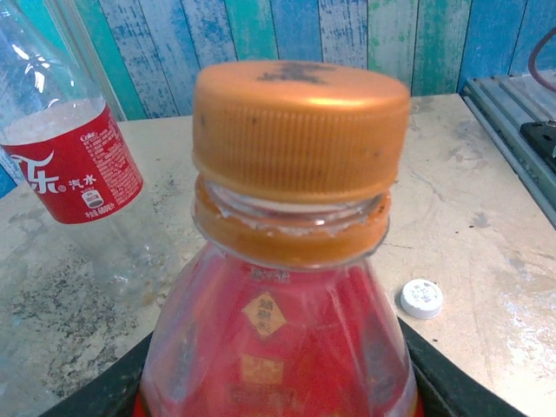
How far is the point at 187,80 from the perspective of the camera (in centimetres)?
69.6

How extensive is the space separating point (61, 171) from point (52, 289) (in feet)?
0.63

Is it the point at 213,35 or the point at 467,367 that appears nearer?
the point at 467,367

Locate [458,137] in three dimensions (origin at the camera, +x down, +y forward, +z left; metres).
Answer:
(-0.097, 0.458, -0.243)

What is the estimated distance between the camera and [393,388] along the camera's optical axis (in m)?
0.06

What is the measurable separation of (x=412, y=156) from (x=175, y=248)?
31.1cm

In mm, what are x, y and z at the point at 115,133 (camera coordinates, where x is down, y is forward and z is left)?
(-53, 236, 115)

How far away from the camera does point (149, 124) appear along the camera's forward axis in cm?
66.6

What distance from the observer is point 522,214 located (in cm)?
32.7

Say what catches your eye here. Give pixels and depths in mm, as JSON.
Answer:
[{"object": "red bottle", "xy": [278, 365], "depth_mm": 59}]

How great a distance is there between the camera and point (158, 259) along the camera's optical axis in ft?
1.02

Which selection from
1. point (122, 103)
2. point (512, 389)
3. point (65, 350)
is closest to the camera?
point (512, 389)

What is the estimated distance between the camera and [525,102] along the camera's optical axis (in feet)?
1.68

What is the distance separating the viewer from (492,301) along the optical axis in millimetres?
258

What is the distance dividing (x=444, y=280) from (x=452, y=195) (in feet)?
0.40

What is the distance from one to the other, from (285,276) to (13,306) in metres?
0.39

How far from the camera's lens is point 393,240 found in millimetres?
326

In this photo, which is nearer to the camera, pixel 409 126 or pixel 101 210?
pixel 101 210
